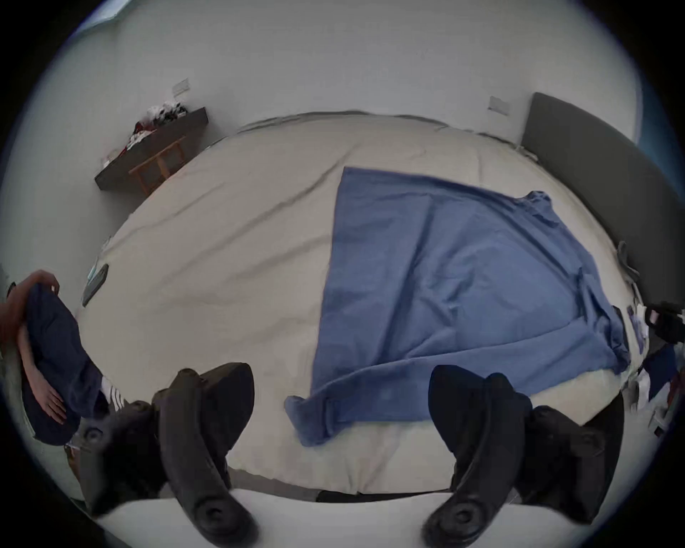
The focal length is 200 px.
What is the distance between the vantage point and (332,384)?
0.529ft

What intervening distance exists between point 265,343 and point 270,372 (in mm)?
32

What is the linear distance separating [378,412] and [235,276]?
236 mm

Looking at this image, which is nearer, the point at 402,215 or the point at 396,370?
the point at 396,370

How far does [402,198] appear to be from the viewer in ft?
1.144

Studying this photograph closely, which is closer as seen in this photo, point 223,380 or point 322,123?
point 223,380

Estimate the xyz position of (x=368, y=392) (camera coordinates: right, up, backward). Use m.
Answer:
(0.023, -0.107, -0.164)

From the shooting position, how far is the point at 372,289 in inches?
9.12

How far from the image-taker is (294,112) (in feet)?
3.211

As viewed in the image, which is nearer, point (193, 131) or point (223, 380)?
point (223, 380)

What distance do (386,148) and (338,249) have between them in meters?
0.449

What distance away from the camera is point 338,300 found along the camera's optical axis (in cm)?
22.5

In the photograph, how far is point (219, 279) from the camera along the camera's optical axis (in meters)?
0.249

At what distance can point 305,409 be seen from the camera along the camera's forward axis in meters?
0.149

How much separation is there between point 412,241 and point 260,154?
55.8 cm

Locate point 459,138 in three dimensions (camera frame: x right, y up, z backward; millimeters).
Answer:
(538, 626, -695)

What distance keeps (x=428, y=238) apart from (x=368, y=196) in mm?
138

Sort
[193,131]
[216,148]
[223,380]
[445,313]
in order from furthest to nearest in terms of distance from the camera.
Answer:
1. [193,131]
2. [216,148]
3. [445,313]
4. [223,380]

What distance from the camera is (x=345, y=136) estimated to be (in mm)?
612

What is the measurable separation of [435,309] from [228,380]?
0.692ft

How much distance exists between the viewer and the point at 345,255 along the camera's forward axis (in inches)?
10.46

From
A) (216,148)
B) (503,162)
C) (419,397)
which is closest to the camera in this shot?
(419,397)

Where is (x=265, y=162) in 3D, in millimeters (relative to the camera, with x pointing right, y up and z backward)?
(-218, 315, -488)
